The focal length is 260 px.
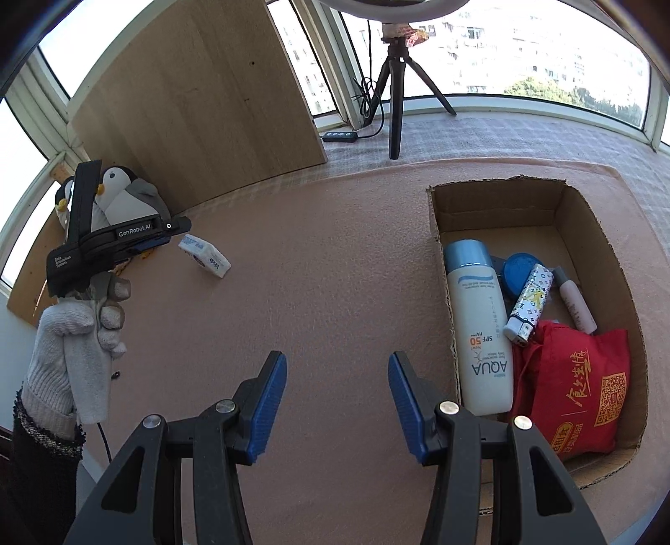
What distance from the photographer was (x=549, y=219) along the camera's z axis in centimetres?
20.5

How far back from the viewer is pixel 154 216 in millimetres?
192

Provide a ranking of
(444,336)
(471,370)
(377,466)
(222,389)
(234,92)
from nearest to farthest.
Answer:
(471,370) → (377,466) → (444,336) → (222,389) → (234,92)

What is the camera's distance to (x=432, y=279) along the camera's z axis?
237 mm

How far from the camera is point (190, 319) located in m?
0.32

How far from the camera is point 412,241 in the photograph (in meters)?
0.26

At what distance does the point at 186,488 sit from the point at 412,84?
0.74 metres

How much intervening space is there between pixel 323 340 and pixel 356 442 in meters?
0.10

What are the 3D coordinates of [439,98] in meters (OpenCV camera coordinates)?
(0.179, -0.335, 0.331)

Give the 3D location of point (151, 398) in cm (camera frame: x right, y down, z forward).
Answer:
(-26.2, 15.2, 27.5)

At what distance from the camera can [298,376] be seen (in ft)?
0.76

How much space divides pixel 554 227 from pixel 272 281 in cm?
33.7

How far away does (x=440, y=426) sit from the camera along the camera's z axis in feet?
0.23

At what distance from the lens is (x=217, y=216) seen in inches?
16.38

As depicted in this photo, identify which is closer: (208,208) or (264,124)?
(264,124)

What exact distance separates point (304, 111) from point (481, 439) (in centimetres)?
41.6

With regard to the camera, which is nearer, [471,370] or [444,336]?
[471,370]

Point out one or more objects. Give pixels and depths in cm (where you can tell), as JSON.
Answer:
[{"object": "red bag", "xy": [578, 386]}, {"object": "black tripod", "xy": [396, 84], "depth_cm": 27.3}, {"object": "patterned lighter", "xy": [527, 306], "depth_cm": 15.4}, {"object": "cardboard box", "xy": [603, 243]}, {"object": "white AQUA bottle", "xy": [482, 335], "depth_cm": 15.9}]
